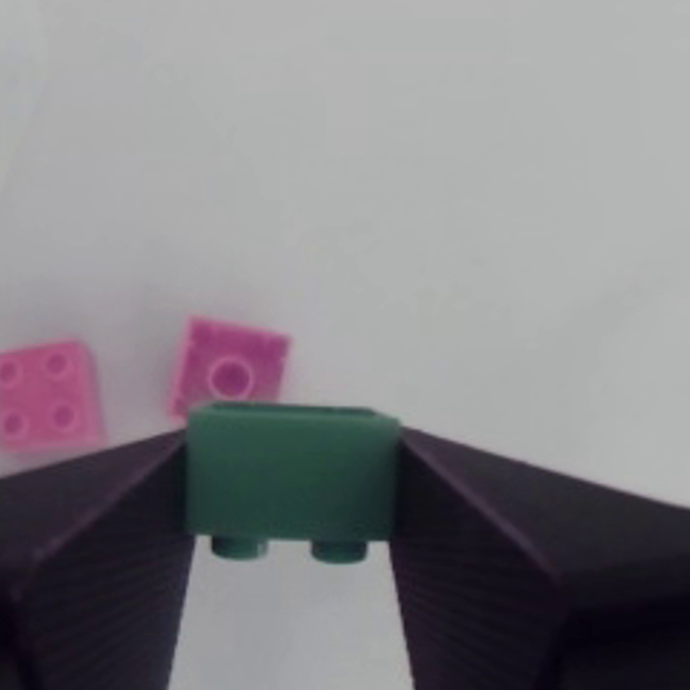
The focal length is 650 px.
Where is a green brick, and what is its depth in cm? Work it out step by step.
Position in the image: (290, 485)
Opposite edges: (290, 538), (294, 406)
Span in the image = √((294 - 290)² + (538 - 406)²) = 132 px
Real span ≈ 1.9 cm
Distance from the camera = focal length × real span / span in the image = 650 × 1.9 / 132 = 9.4 cm
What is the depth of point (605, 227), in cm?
23.9
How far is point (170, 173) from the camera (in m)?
0.23
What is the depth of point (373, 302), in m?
0.22
